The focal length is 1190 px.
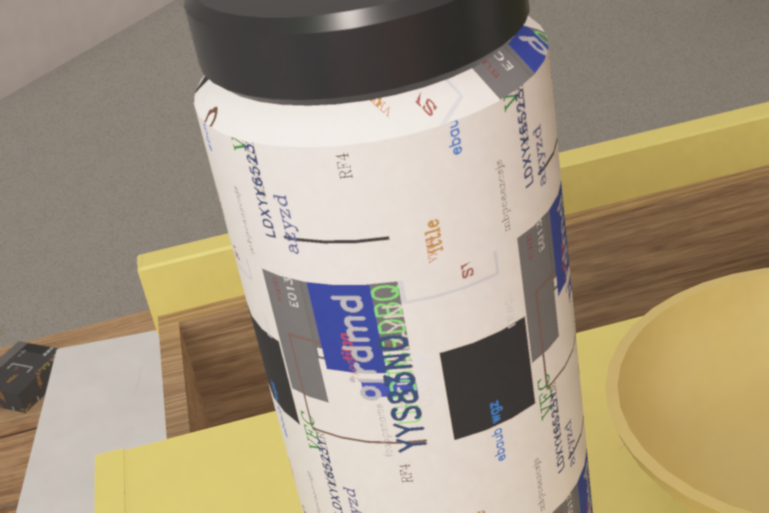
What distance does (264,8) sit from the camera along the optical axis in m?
0.19

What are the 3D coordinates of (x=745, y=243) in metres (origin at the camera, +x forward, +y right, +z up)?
(0.502, 0.152, 0.006)

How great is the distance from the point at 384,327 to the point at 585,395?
144 mm

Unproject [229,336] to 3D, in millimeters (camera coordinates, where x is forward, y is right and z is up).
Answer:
(472, -61, -32)

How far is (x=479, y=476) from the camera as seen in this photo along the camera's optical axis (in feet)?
0.74

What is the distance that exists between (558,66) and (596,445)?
114.71 inches

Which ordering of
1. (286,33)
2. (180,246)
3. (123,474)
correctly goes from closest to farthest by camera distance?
(286,33) → (123,474) → (180,246)

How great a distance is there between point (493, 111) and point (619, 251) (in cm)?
30.9

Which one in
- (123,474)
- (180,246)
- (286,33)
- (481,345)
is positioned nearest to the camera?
(286,33)

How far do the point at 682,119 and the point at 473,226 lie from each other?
8.807ft

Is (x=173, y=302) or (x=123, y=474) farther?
(x=173, y=302)

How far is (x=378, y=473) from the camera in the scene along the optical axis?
22.5 cm

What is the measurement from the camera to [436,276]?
20.1 cm

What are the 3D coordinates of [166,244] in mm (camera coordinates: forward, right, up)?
(2666, -488, 26)

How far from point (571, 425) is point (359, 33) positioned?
9.8cm

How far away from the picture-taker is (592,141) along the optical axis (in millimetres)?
2758

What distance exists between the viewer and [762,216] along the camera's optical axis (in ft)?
1.63

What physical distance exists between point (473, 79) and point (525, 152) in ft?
0.06

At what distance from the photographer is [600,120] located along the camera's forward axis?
2842mm

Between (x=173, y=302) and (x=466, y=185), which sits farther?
(x=173, y=302)

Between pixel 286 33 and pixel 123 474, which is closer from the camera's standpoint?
pixel 286 33

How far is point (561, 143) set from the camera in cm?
277.7

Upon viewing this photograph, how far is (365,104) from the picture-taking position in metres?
0.19
